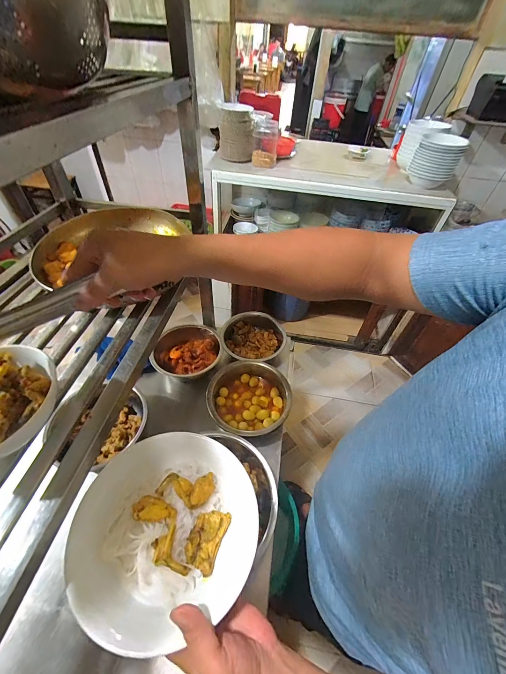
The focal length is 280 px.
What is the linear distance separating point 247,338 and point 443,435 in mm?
640

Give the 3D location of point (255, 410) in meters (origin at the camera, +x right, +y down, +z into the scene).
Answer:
(0.005, 0.172, 0.650)

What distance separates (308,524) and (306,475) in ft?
2.825

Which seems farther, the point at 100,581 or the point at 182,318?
the point at 182,318

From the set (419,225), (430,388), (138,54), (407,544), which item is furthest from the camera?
(419,225)

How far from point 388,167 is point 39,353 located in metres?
1.920

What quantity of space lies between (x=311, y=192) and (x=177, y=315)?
1.001 meters

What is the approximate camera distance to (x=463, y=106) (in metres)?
1.193

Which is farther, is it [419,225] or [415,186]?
[419,225]

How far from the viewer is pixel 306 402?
149.5cm

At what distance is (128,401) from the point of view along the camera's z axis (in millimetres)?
679

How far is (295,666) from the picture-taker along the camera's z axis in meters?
0.274

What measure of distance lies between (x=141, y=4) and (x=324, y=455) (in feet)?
7.804

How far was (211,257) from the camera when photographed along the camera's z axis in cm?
29.2

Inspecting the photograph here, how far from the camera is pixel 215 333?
795 millimetres

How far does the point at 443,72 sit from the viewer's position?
1302 millimetres

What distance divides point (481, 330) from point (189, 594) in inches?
15.41

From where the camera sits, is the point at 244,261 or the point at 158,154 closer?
the point at 244,261

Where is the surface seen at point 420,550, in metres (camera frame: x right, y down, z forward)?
(0.126, 0.162, 0.211)

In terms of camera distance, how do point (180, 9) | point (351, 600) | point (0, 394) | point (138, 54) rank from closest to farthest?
point (0, 394) → point (351, 600) → point (180, 9) → point (138, 54)

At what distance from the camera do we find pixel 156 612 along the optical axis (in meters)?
0.284

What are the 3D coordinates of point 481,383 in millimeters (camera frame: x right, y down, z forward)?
(177, 36, 215)

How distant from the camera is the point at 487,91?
1139mm
